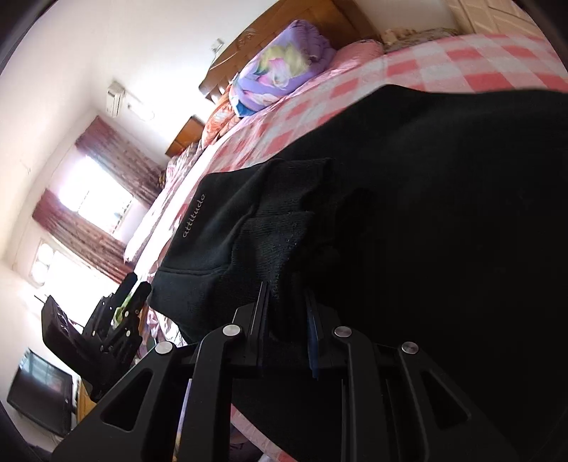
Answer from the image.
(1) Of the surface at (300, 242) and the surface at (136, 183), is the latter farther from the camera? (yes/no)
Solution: Yes.
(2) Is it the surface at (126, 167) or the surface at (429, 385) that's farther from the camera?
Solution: The surface at (126, 167).
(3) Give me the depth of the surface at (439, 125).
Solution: 0.123 m.
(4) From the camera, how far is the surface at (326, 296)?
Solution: 0.130 m.
